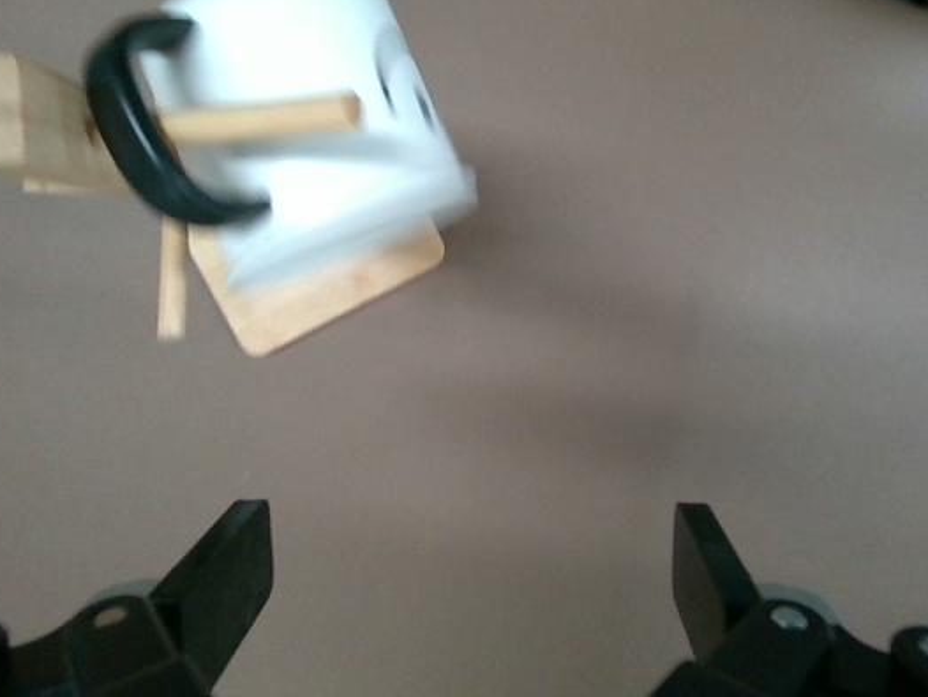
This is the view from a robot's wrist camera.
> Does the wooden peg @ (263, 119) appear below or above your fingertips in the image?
above
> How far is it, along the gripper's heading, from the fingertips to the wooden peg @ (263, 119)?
2.0 cm
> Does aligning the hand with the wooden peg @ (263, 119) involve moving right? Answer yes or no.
no
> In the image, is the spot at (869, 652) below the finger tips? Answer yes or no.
yes
